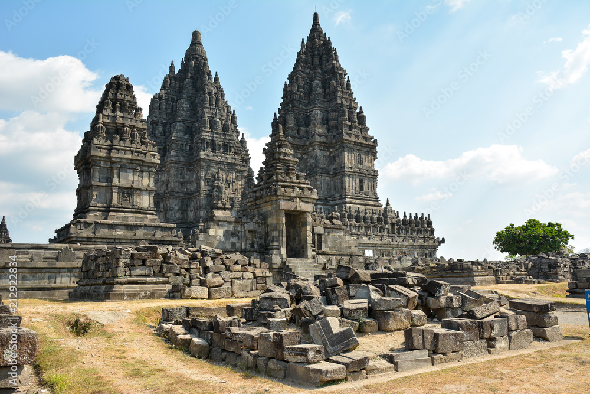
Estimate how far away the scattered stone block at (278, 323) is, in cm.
862.5
